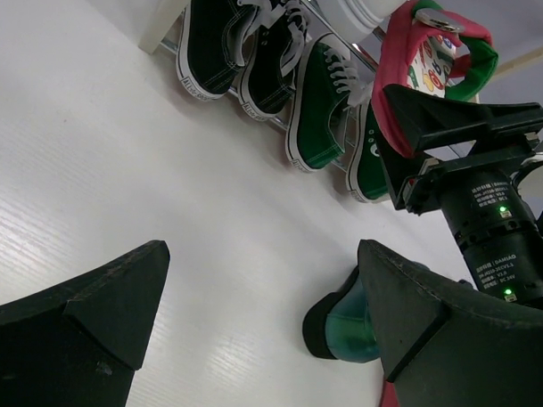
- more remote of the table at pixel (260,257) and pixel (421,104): the table at pixel (260,257)
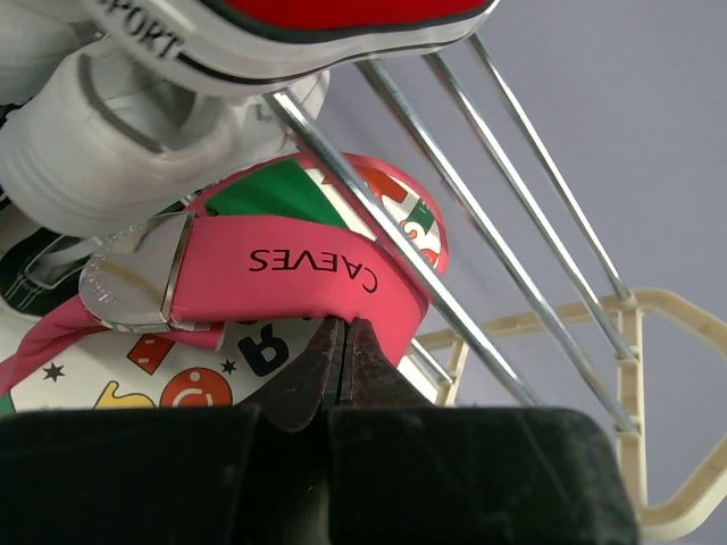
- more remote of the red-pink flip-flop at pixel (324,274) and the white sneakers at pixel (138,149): the white sneakers
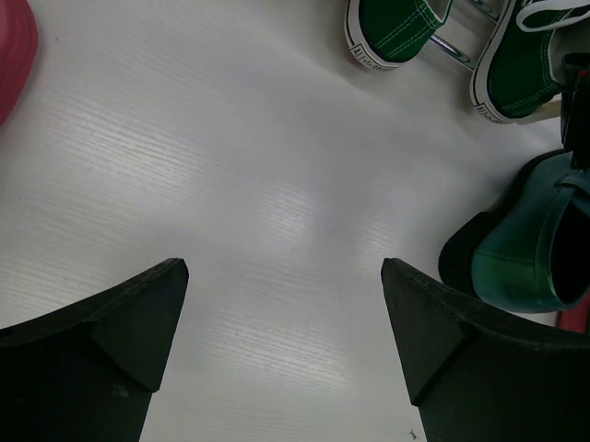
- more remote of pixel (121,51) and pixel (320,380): pixel (320,380)
